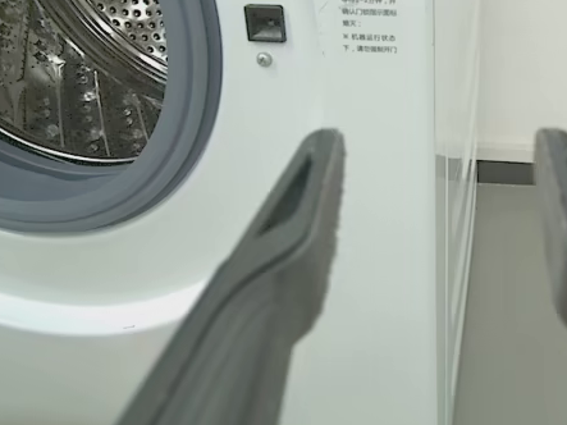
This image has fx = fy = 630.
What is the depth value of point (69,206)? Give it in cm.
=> 50.2 cm
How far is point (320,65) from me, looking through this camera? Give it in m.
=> 0.347 m
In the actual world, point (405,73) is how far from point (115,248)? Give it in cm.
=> 27.9 cm
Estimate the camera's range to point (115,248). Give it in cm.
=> 51.8 cm
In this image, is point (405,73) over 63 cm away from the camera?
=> no
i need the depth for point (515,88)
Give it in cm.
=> 92.8 cm
